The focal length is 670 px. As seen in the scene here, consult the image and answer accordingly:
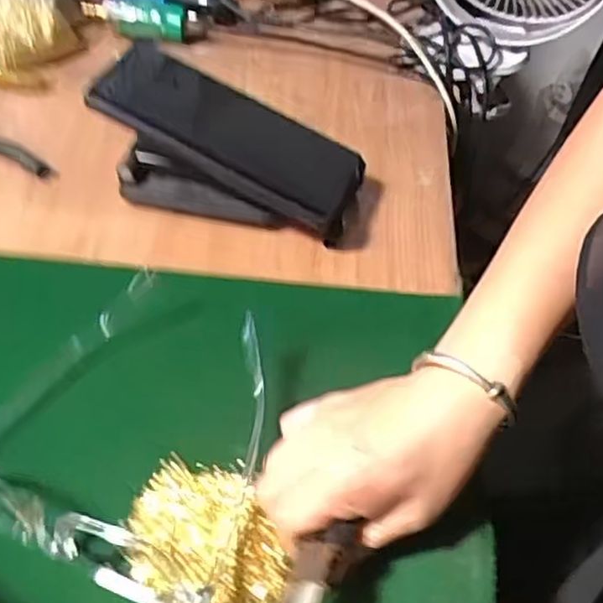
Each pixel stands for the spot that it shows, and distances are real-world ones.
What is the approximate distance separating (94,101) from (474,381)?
277mm

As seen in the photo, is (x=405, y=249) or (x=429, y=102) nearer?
(x=405, y=249)

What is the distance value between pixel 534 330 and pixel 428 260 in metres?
0.147

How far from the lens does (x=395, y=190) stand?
0.484 meters

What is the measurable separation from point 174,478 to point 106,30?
40.8 centimetres

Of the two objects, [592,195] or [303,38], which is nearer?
[592,195]

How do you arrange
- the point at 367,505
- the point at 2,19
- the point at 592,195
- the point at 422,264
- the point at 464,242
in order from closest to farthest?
the point at 367,505 → the point at 592,195 → the point at 422,264 → the point at 2,19 → the point at 464,242

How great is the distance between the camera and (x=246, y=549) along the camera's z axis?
301 millimetres

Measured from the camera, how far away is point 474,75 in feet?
1.888

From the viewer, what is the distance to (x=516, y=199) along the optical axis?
4.455 feet

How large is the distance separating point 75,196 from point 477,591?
350mm

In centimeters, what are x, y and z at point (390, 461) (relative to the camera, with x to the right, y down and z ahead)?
(3.8, 6.7, 27.4)

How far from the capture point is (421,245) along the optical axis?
44.6 cm

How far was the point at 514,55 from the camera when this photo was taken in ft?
1.918

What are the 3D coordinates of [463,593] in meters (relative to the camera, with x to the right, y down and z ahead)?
(0.075, 0.135, 0.295)

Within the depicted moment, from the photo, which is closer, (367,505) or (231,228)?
(367,505)

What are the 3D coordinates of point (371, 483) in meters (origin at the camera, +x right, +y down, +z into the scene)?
(0.029, 0.076, 0.272)

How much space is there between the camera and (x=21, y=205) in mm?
458

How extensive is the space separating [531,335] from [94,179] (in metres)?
0.310

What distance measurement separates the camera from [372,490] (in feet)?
0.895

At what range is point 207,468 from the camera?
33.3 cm

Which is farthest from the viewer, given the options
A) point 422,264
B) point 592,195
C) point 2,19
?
point 2,19

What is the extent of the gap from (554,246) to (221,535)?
0.204m
